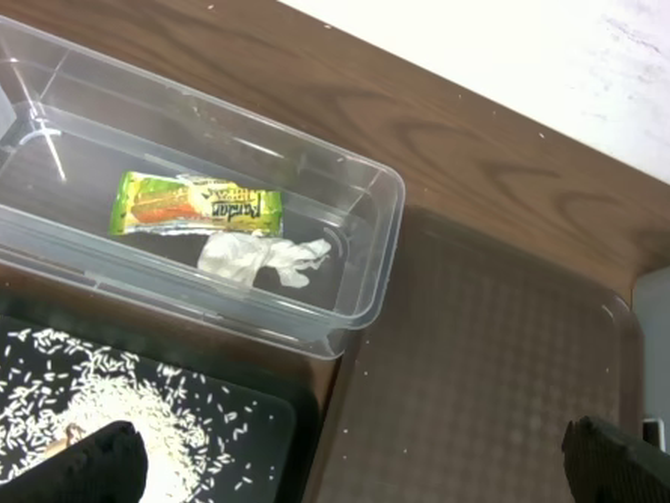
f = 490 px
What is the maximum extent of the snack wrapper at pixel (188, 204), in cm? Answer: about 13.2 cm
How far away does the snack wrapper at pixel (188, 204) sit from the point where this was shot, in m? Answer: about 0.409 m
